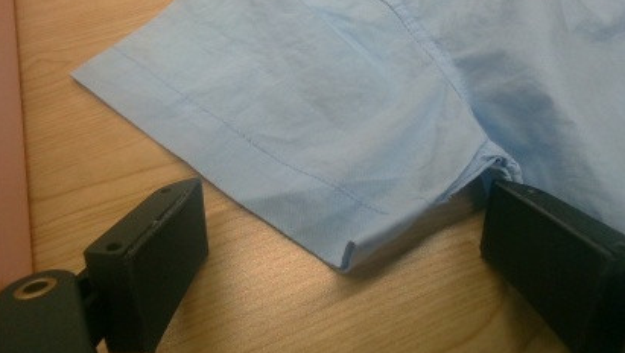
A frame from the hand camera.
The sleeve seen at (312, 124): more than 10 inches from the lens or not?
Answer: No
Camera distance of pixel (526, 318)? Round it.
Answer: Approx. 4 inches
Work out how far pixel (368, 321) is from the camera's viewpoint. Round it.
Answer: Approx. 4 inches
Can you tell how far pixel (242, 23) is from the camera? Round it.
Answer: Approx. 6 inches
